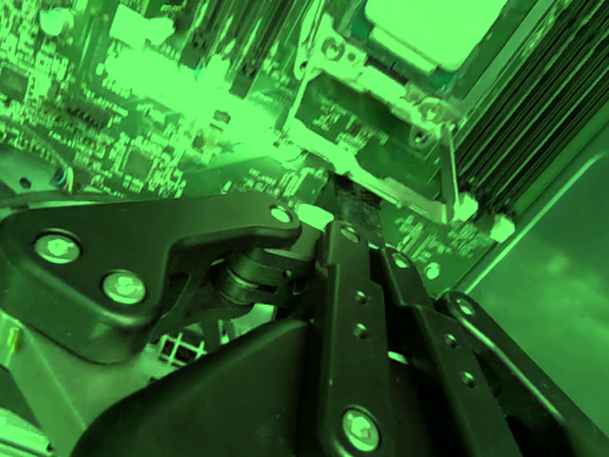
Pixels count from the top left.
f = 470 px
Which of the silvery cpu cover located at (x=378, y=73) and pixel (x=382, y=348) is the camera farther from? The silvery cpu cover located at (x=378, y=73).
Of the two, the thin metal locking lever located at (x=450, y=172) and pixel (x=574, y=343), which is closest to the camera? Pixel (x=574, y=343).
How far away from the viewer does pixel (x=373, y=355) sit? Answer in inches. 3.0 in.
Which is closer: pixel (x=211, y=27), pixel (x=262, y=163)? Pixel (x=211, y=27).
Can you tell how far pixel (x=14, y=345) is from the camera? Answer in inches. 2.7 in.
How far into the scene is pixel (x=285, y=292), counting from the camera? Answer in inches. 4.5 in.
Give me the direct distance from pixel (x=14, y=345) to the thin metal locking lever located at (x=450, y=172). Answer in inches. 6.7 in.
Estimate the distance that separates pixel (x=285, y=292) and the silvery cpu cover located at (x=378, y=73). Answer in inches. 4.1 in.
